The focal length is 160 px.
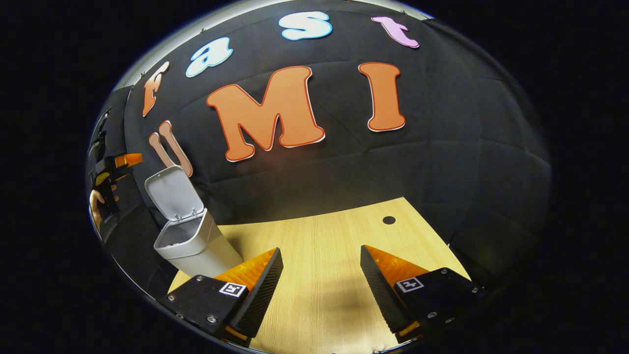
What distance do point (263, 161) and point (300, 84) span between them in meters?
0.321

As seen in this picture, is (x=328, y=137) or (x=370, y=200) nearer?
(x=328, y=137)

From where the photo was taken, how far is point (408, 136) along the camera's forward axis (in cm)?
50.8

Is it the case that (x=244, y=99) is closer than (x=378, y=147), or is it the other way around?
(x=244, y=99)

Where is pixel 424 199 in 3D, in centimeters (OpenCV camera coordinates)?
(55.9, 10.7, 66.1)

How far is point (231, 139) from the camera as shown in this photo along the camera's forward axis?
47.3 cm

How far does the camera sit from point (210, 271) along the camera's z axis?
0.307 meters

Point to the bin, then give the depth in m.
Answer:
(196, 248), 0.280 m

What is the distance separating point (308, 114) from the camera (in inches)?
17.86

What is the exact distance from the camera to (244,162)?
53.0cm

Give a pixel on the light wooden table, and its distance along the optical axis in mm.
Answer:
[324,245], 532 mm

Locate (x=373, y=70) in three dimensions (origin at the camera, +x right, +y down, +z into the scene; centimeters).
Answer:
(19.5, -42.0, 37.0)

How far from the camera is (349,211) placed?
68.8 cm

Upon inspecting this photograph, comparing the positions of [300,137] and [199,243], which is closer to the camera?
[199,243]

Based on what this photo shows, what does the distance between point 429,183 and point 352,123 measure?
1.680ft

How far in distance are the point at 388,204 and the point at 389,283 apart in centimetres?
66.6

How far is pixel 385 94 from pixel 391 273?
56.2 cm

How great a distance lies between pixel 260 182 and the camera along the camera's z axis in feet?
1.907

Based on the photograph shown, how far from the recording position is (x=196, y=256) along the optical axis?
0.924ft
